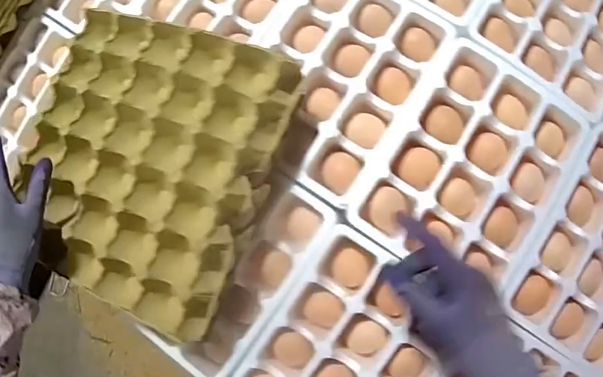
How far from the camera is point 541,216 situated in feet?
1.443

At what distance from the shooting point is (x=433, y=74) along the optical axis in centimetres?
47.0

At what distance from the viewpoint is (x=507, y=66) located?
46.1 centimetres

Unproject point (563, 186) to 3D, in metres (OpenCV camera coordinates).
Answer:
(0.282, -0.003, 0.436)

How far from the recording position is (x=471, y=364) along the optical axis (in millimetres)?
317

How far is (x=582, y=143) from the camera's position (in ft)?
1.431

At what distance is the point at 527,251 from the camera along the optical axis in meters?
0.436

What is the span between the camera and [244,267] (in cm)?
50.0

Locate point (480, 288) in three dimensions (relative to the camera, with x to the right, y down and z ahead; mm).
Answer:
(133, 74, 316)

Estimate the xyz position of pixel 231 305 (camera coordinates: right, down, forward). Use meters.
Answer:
(-0.079, 0.134, 0.508)

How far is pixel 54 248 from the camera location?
43.2 cm

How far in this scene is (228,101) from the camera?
43.9cm
